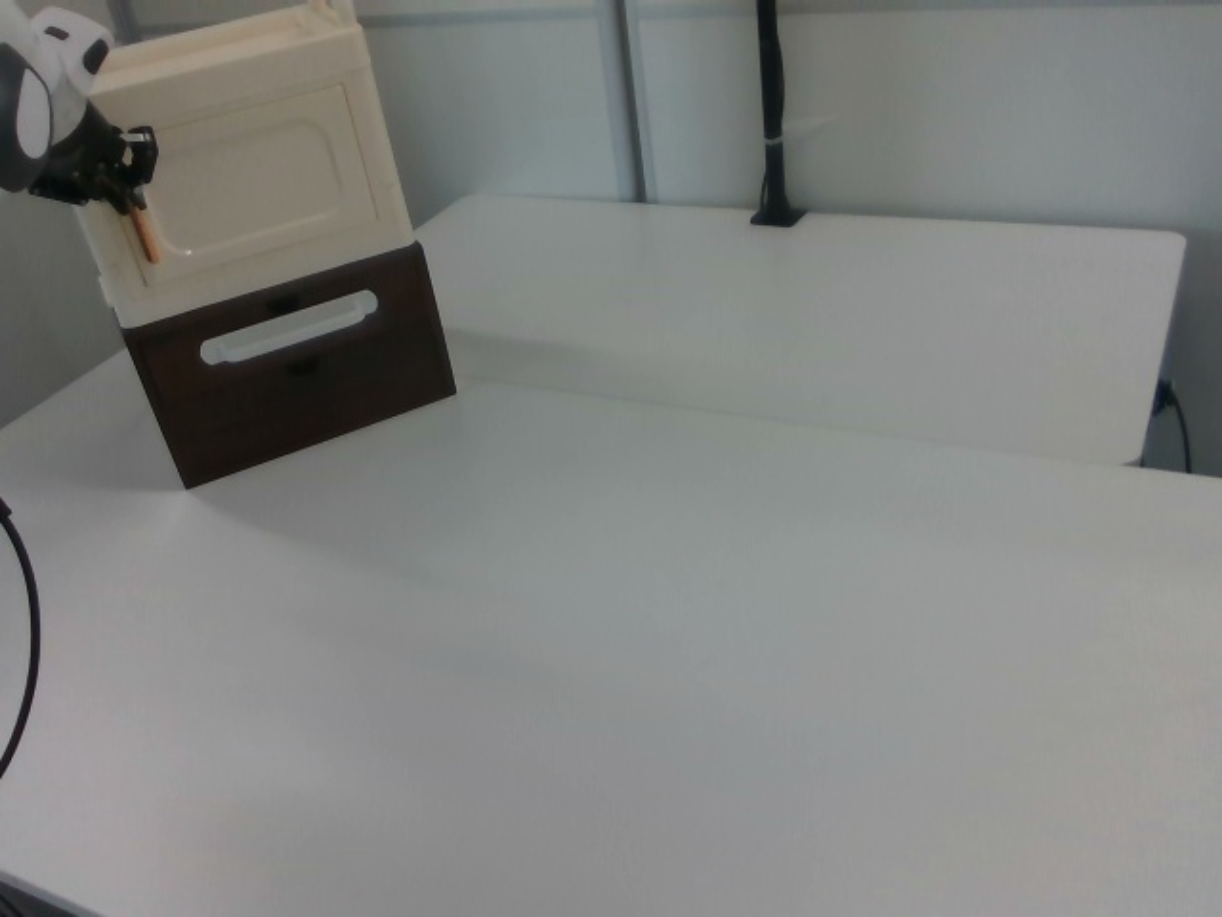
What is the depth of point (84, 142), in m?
1.06
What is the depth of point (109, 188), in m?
1.18
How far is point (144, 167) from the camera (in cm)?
114.8
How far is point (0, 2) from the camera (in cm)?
90.8
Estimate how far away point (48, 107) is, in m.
0.94
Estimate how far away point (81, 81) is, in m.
1.02
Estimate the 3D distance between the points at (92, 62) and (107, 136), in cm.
7.7
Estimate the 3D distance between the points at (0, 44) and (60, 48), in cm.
11.0
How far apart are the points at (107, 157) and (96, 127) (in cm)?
5.4
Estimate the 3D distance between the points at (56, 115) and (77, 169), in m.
0.08
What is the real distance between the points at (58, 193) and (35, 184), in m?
0.02
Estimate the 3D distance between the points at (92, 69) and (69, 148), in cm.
7.3
